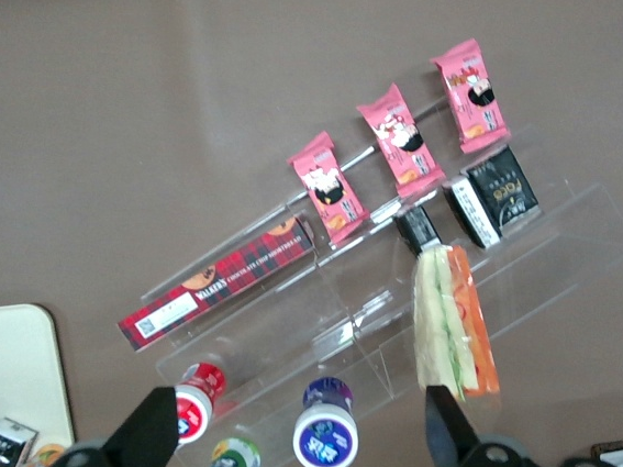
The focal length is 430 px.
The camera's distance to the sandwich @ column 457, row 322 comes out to 35 cm.
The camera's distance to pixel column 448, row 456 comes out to 11 cm.
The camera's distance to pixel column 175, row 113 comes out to 58 cm.
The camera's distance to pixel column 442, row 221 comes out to 51 cm.
